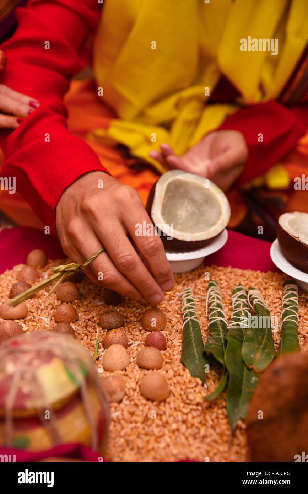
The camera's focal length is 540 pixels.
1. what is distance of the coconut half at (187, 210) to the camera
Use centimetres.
68.1 centimetres
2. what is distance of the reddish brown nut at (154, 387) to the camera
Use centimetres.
47.6 centimetres
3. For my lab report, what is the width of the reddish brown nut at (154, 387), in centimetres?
2.7 centimetres
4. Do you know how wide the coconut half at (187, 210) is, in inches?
3.9 inches
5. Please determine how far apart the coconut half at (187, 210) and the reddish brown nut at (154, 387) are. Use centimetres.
26.8 centimetres
